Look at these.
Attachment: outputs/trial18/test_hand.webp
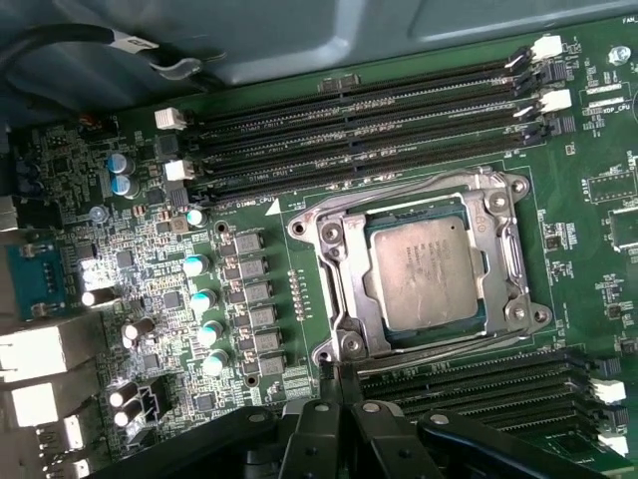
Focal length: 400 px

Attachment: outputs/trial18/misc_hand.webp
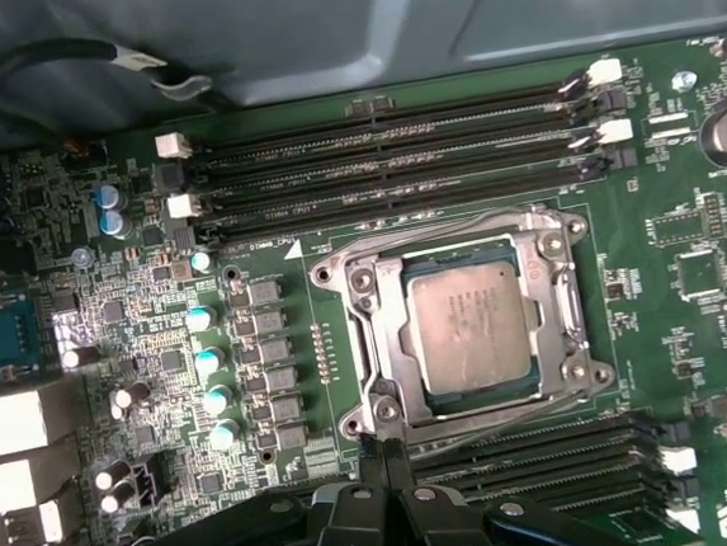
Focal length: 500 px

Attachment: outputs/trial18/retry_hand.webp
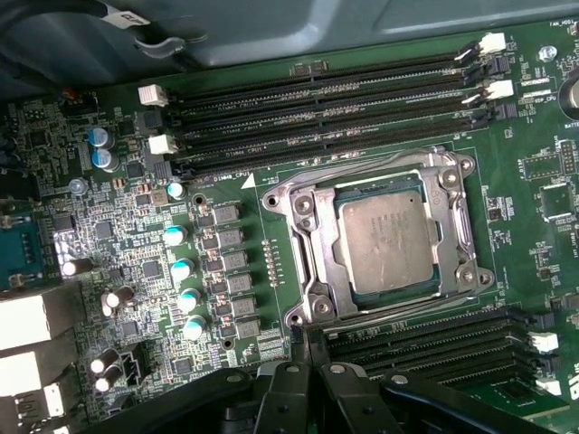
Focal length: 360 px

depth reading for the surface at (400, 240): 16.3 cm
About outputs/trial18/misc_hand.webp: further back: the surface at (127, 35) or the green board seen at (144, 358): the green board seen at (144, 358)
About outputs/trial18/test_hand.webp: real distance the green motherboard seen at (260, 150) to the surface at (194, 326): 8.1 cm
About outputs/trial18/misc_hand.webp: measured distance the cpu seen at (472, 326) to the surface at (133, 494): 13.1 cm
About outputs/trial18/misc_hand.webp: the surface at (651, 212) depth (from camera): 19.2 cm
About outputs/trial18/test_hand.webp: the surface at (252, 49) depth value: 15.2 cm
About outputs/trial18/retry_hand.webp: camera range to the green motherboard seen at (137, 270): 16.1 cm
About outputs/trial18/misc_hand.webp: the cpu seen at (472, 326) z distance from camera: 17.8 cm
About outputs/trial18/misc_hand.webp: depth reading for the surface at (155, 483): 16.7 cm
